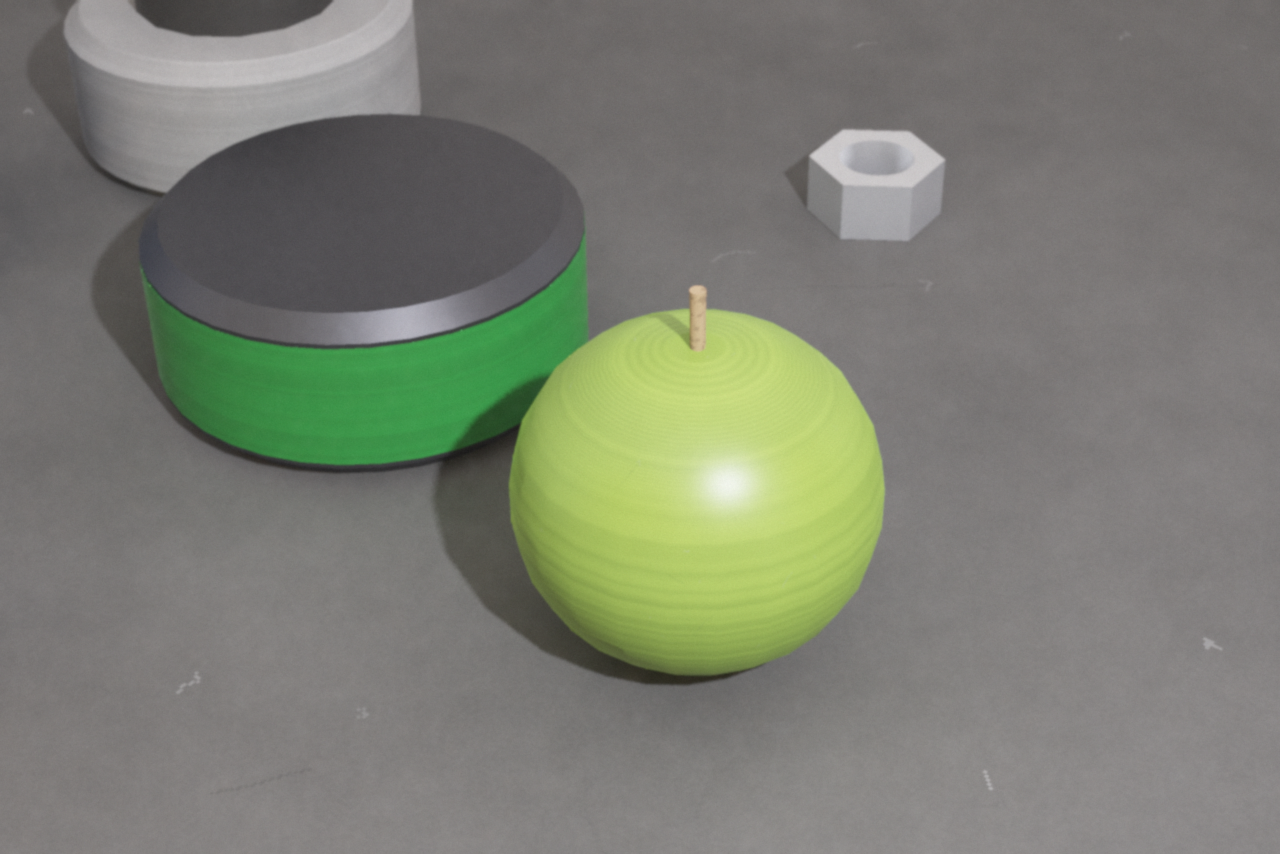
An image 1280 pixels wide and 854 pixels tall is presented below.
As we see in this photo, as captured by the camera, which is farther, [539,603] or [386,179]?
[386,179]

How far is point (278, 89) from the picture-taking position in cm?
44.6

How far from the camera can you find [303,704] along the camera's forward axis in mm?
330

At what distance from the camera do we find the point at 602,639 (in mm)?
316

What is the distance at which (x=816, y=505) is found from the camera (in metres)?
0.305

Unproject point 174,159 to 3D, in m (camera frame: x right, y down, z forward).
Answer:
(-0.103, -0.059, 0.454)

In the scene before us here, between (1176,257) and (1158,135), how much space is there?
57 mm

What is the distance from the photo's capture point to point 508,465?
0.382 meters

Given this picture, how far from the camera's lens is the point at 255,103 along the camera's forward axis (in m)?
0.446

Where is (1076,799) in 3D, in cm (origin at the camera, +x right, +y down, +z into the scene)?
(6.6, 5.6, 31.1)

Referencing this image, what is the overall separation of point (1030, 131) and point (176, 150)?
19.9 centimetres

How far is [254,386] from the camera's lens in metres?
0.368

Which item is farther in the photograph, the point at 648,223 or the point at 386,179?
the point at 648,223

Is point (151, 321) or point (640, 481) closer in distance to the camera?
point (640, 481)

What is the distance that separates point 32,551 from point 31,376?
5.7cm

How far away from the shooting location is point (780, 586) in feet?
1.002

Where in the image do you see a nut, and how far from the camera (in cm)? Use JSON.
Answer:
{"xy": [875, 185], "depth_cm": 44.0}

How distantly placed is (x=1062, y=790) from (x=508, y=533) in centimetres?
10.9
